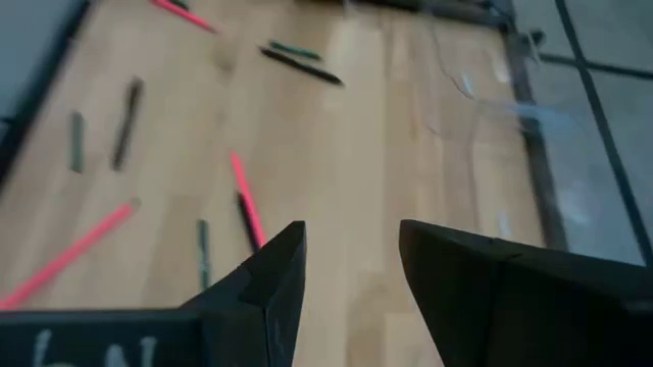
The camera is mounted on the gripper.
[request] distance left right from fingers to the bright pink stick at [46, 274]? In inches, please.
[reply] The sideways correction needed to align the end effector with the bright pink stick at [46, 274] is 12.6 inches left.
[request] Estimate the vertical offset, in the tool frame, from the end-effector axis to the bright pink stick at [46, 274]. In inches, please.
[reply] In the gripper's frame, the bright pink stick at [46, 274] sits relative to its pointing line, up or down, at 6.6 inches down.
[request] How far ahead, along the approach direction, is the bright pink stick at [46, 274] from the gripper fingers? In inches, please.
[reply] The axial distance from the jaws to the bright pink stick at [46, 274] is 8.1 inches.
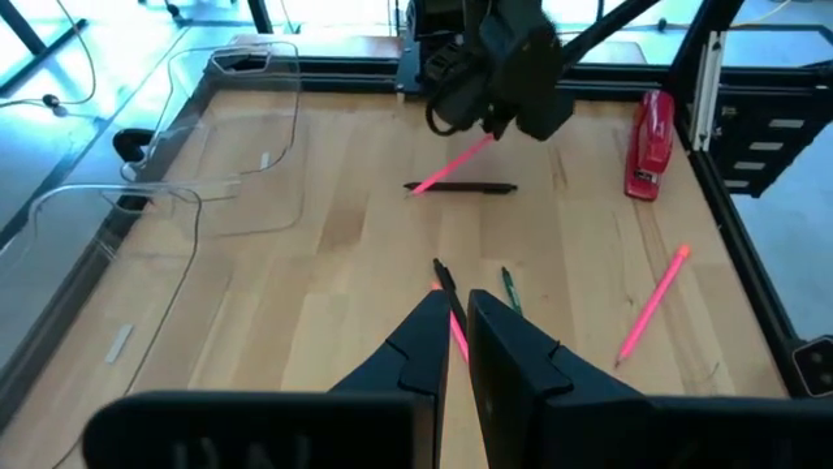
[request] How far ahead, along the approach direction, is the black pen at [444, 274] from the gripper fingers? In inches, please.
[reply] The axial distance from the jaws to the black pen at [444, 274] is 12.8 inches.
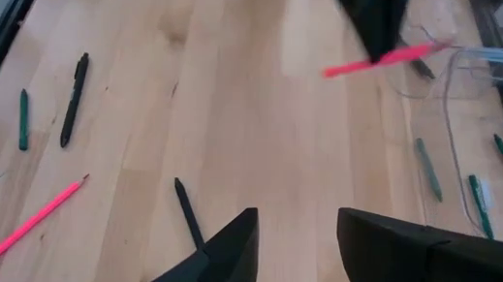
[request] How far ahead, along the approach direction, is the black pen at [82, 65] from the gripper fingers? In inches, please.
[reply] The axial distance from the jaws to the black pen at [82, 65] is 13.9 inches.
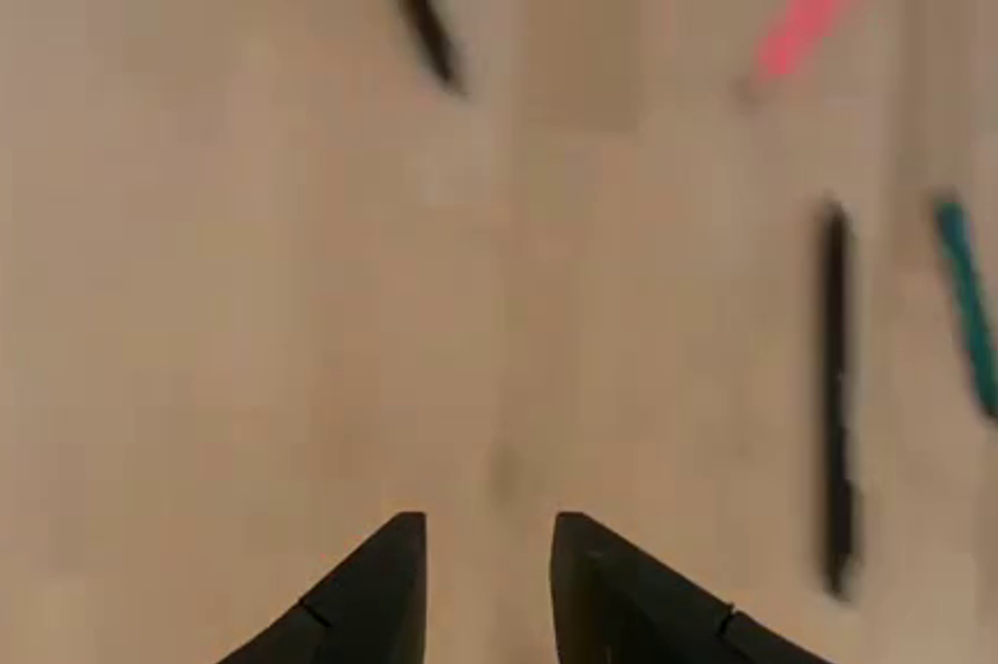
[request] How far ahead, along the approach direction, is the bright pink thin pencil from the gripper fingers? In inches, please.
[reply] The axial distance from the jaws to the bright pink thin pencil is 7.9 inches.
